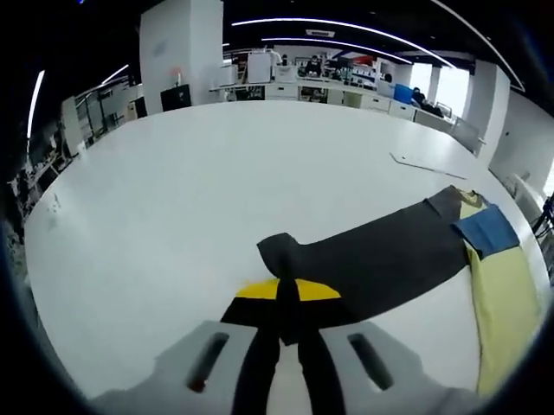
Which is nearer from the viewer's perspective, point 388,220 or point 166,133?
point 388,220

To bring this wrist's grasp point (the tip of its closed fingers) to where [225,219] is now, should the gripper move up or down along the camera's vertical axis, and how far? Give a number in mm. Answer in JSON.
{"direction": "up", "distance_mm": 30}

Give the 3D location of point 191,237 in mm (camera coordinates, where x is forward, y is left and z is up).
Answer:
(221, 126, -44)

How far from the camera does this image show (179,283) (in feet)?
0.55

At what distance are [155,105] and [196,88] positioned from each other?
2.720ft

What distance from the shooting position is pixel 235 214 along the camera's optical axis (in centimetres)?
25.6

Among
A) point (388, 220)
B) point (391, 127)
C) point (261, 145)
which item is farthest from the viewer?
point (391, 127)

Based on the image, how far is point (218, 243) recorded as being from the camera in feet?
0.71

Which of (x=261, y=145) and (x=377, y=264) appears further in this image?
(x=261, y=145)

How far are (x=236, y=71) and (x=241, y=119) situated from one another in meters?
2.05

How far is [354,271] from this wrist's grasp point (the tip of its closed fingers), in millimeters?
95

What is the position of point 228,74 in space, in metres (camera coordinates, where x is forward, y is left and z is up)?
(1.834, 0.724, 1.666)

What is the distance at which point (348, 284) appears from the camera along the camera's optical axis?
167mm

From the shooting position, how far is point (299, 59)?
440.6cm

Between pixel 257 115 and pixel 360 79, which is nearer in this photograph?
pixel 257 115

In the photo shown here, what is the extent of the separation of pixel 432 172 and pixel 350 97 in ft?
8.12

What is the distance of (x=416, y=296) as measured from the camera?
0.15 m

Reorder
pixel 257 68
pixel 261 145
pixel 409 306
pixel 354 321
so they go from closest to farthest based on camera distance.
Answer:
1. pixel 354 321
2. pixel 409 306
3. pixel 261 145
4. pixel 257 68

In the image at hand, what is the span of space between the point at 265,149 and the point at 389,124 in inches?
23.21

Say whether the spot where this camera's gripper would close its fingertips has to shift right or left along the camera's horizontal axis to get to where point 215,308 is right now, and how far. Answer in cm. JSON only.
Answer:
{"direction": "left", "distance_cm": 6.6}

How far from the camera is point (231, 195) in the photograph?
290mm

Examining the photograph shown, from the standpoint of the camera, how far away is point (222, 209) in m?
0.27

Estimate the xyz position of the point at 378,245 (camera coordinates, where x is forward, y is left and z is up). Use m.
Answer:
(0.200, -0.114, -0.050)

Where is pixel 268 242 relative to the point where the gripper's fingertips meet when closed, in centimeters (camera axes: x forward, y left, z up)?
(3.8, 1.2, 1.6)

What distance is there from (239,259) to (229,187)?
5.98 inches

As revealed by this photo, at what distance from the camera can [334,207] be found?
0.27 metres

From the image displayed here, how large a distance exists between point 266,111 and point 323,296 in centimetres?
73.8
